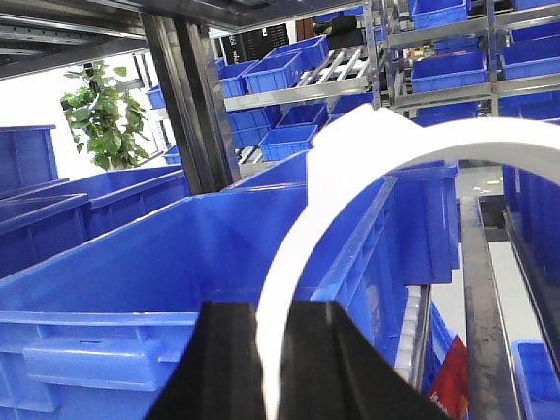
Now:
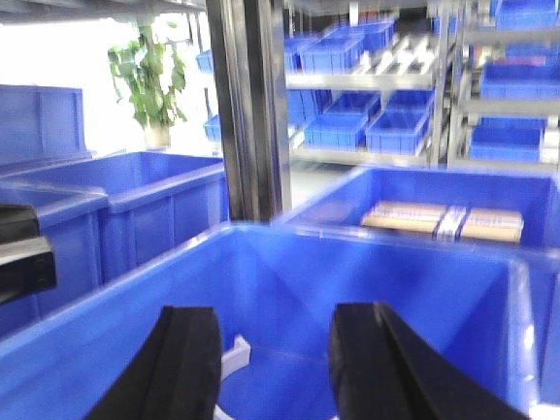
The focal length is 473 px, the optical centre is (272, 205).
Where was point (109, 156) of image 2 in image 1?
[82, 178]
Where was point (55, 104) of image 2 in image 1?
[27, 141]
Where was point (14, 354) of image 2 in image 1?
[44, 271]
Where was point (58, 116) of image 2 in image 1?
[30, 152]
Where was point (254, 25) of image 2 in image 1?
[187, 46]
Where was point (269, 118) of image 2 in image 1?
[212, 120]
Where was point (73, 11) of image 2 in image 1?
[31, 58]
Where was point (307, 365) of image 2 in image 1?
hidden
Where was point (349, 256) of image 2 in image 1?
[280, 200]
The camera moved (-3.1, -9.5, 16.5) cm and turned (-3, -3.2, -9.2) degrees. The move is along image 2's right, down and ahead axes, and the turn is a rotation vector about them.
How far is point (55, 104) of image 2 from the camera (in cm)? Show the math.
Match in image 1: (27, 141)
Lens distortion: small
Without the rotation = (27, 141) rotated by (3, 3.2, 9.2) degrees = (72, 82)
Disparity in y = 82 - 104 = -22 px
Pixels from centre = 82 - 205 = -123 px
Depth = (focal length * move down - pixels from centre * move ahead) / disparity = (473 * (-9.5) - (-123) * 16.5) / (-22) = (-4493.5 - (-2029.5)) / (-22) = -2464 / (-22) = 112.0 cm
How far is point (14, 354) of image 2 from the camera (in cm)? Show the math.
Match in image 1: (44, 271)
Lens distortion: small
Without the rotation = (44, 271) rotated by (3, 3.2, 9.2) degrees = (71, 211)
Disparity in y = 211 - 354 = -143 px
Pixels from centre = 211 - 205 = 6 px
Depth = (focal length * move down - pixels from centre * move ahead) / disparity = (473 * (-9.5) - 6 * 16.5) / (-143) = (-4493.5 - 99) / (-143) = -4592.5 / (-143) = 32.1 cm
